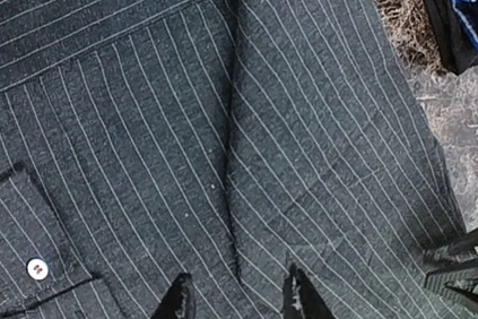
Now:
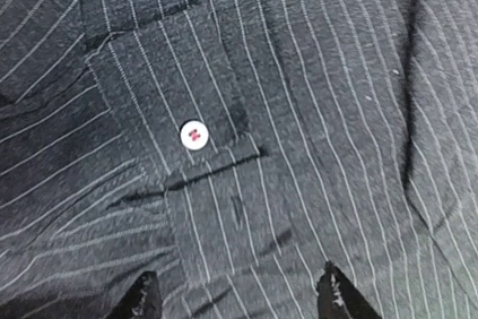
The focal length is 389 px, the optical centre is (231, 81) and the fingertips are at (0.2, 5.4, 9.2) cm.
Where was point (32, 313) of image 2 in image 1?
out of view
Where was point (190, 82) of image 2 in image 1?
[26, 230]
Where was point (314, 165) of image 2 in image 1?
[143, 278]
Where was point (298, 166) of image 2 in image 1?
[129, 281]
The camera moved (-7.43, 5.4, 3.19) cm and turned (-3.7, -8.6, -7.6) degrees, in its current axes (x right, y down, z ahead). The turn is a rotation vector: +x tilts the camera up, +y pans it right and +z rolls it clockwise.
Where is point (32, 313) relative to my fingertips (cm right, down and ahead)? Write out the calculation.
Match in image 1: out of view, so can't triangulate
Depth ~ 13.5 cm
Right of the camera ~ -8.9 cm
Down from the camera ~ 10.3 cm
From the fingertips = (right, down, depth) - fingertips = (-8.9, 10.3, 13.5) - (0.2, 5.4, 9.2) = (-9.1, 4.9, 4.3) cm
Between the fingers? no
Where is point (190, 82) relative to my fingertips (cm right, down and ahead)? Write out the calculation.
Match in image 1: (26, 230)
Lens distortion: too large to triangulate
Depth ~ 17.0 cm
Right of the camera = (x - centre x) * depth / focal length = (190 - 231) * 17.0 / 389 = -1.8 cm
Down from the camera = (y - centre y) * depth / focal length = (82 - 81) * 17.0 / 389 = 0.0 cm
From the fingertips = (right, down, depth) - fingertips = (-1.8, 0.0, 17.0) - (0.2, 5.4, 9.2) = (-2.0, -5.4, 7.8) cm
Between the fingers? no
